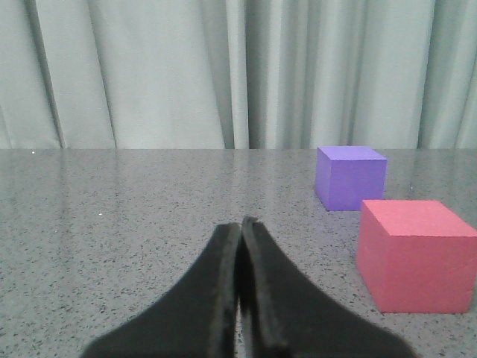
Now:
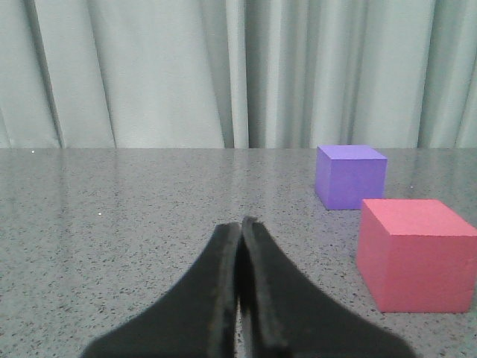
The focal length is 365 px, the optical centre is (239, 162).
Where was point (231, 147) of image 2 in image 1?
[231, 148]
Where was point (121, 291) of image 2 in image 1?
[121, 291]
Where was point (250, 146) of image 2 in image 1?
[251, 147]
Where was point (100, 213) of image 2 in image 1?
[100, 214]
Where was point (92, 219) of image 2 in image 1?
[92, 220]
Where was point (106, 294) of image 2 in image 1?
[107, 294]
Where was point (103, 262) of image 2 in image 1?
[104, 263]
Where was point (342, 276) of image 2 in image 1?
[342, 276]
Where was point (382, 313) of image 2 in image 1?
[382, 313]
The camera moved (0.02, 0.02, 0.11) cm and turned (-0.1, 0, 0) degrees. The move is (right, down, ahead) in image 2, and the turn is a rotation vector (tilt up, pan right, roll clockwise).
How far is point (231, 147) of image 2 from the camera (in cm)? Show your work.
Same point in image 1: (231, 148)
Lens distortion: small
Corrected for the turn = (231, 148) rotated by (0.1, 0, 0) degrees = (231, 147)
Disparity in x = 231 − 231 = 0 px, too small to triangulate
Depth ≈ 69.3 cm
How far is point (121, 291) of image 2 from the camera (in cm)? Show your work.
Same point in image 1: (121, 291)
Lens distortion: small
Corrected for the turn = (121, 291) rotated by (0.1, 0, 0) degrees = (121, 290)
Disparity in y = 290 − 291 = -1 px, too small to triangulate
Depth ≈ 27.4 cm
